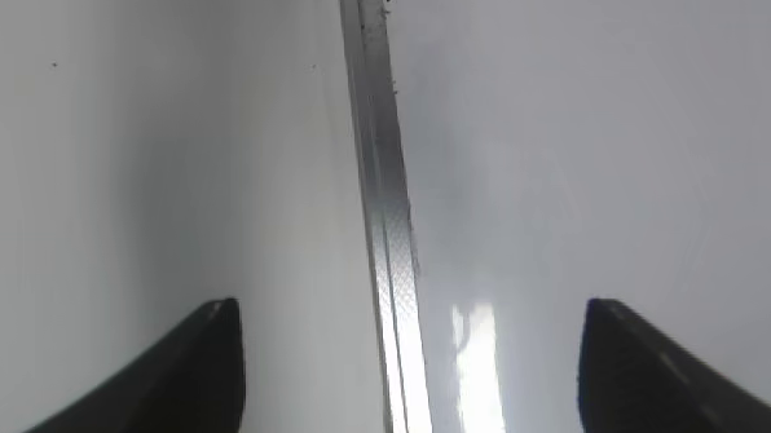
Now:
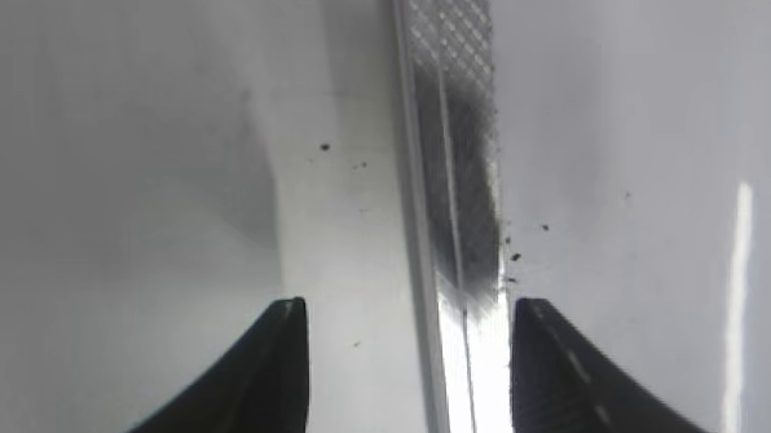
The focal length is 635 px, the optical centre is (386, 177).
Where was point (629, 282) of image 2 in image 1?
[460, 37]
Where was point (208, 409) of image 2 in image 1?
on the gripper
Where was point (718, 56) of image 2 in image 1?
out of view
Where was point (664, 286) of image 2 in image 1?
[481, 41]
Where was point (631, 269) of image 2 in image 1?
[460, 29]
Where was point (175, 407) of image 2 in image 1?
on the gripper
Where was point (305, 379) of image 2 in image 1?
on the gripper
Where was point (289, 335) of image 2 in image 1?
on the gripper
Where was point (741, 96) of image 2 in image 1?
out of view
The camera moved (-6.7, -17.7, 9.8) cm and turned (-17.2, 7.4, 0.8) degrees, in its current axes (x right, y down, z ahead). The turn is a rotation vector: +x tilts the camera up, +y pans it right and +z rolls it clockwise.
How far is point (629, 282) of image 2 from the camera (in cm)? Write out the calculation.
Match in image 1: (460, 37)
Lens distortion: small
Without the rotation = (460, 37) rotated by (17.2, -7.4, -0.8) degrees = (377, -183)
Disparity in y = -183 - 282 = -465 px
Pixels from centre = -183 - 177 = -360 px
Depth = (focal length · move down - pixels from centre · move ahead) / disparity = (635 · (-17.7) - (-360) · 9.8) / (-465) = (-11239.5 - (-3528)) / (-465) = -7711.5 / (-465) = 16.6 cm
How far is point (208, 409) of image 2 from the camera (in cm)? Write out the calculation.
Match in image 1: it moves with the camera, so can't triangulate
Depth ≈ 8.2 cm
